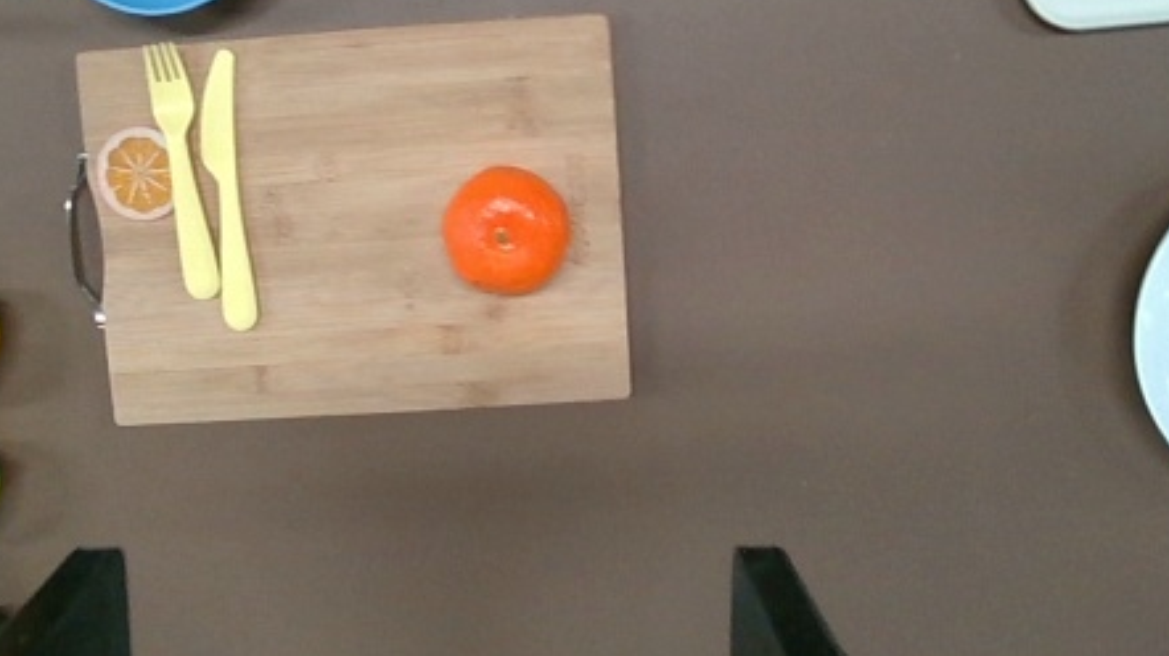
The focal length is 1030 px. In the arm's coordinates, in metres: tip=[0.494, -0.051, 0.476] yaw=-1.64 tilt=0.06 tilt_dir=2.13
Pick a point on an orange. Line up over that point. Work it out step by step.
Orange: at (503, 223)
Spot straight below the gripper: (517, 202)
Offset right in the picture: about -0.008 m
Offset up in the picture: about -0.012 m
Picture right, in the arm's axes = (cos(yaw), sin(yaw)) = (cos(-1.64), sin(-1.64)) = (-0.069, -0.998)
Picture up, in the arm's axes = (-sin(yaw), cos(yaw)) = (0.998, -0.069)
Move = offset right * picture right + offset up * picture up = -0.008 * (-0.069, -0.998) + (-0.012) * (0.998, -0.069) = (-0.011, 0.009) m
New position = tip + move = (0.494, -0.051) + (-0.011, 0.009) = (0.483, -0.042) m
Distance to move = sqrt((-0.011)^2 + 0.009^2) = 0.014 m
Lined up before moving (within 0.02 m)? 0.014 < 0.02, so yes
